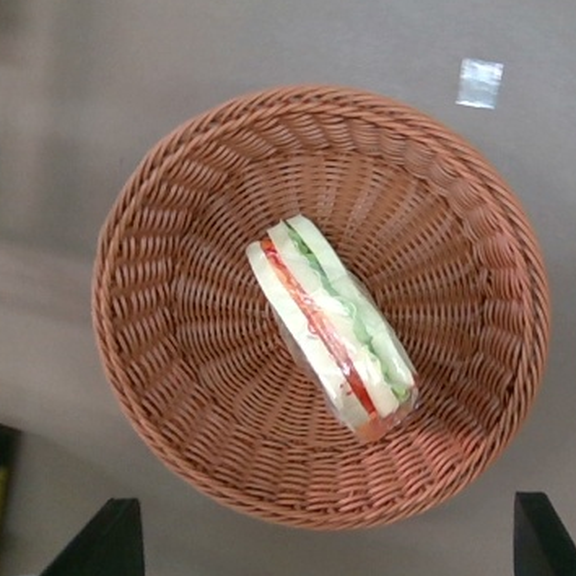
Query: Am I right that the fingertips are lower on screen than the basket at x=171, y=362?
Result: yes
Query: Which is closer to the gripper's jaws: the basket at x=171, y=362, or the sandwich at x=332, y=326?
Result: sandwich
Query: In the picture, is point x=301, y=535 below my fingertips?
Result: yes
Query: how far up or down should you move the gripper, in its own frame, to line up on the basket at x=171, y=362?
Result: down by 0.059 m
